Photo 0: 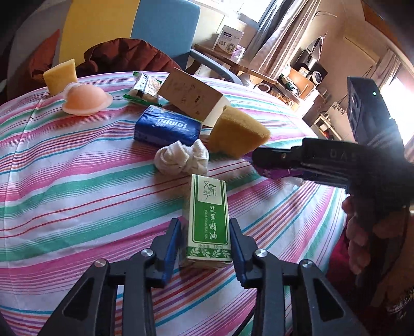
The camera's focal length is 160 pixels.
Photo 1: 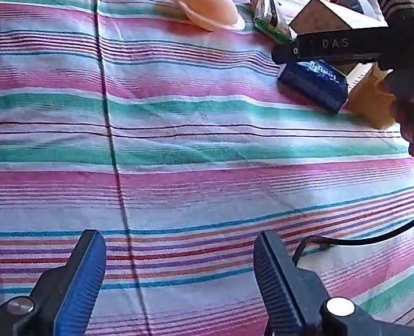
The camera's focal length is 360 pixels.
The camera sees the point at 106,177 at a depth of 20.5 cm.
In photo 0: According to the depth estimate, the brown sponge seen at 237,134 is 18.4 cm from the camera.
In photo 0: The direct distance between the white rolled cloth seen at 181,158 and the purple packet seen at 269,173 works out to 9.1 cm.
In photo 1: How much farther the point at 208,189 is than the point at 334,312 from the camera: 15.0 cm.
